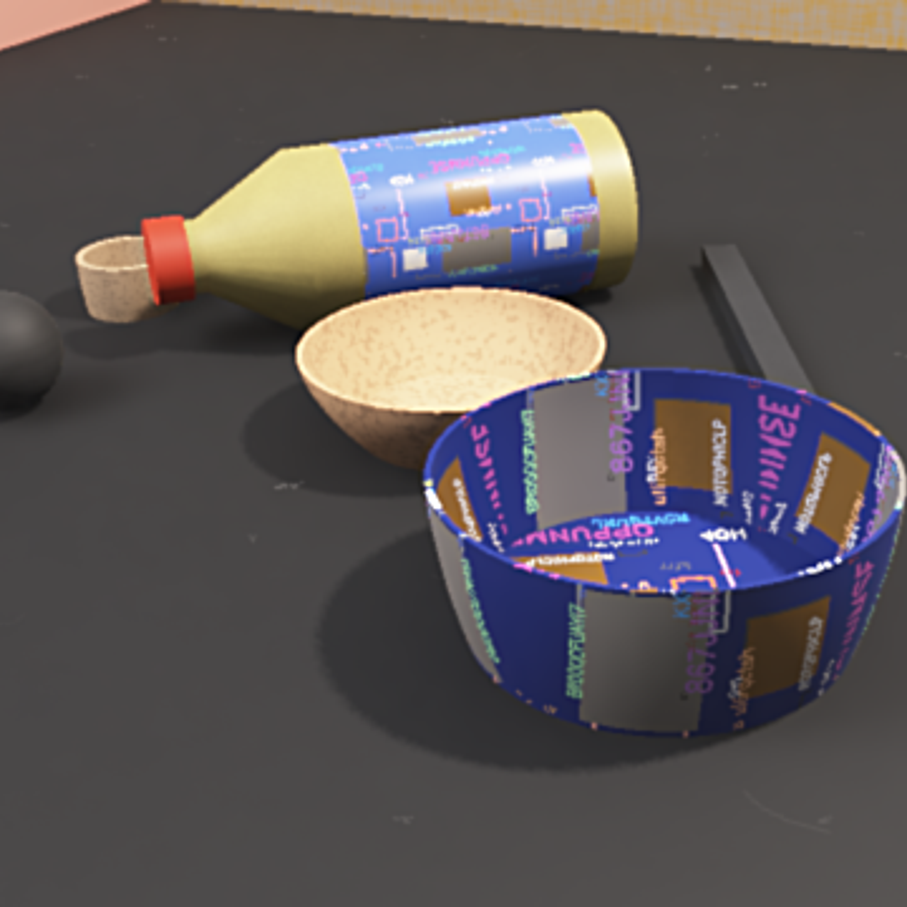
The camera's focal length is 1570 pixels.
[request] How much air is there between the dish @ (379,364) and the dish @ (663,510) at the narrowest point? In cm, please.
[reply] 2.2 cm.
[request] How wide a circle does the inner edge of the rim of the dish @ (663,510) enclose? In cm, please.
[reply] 11.2 cm.
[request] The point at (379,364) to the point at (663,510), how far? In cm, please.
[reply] 12.7 cm.
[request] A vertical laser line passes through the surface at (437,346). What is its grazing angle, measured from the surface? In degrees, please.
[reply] 35°.
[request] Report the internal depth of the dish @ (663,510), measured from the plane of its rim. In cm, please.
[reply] 4.0 cm.
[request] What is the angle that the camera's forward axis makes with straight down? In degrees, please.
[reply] 63°.
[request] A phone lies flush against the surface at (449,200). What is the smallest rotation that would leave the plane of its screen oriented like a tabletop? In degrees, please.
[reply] 58°.
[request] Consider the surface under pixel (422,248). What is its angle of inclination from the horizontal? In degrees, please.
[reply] 84°.
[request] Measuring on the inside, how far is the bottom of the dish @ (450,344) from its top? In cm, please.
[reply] 2.5 cm.
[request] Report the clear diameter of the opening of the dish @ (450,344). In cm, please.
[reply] 9.3 cm.
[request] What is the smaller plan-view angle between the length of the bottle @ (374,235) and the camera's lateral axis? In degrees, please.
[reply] 18°.
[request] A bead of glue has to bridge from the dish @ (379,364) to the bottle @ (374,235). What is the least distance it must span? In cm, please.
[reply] 2.0 cm.
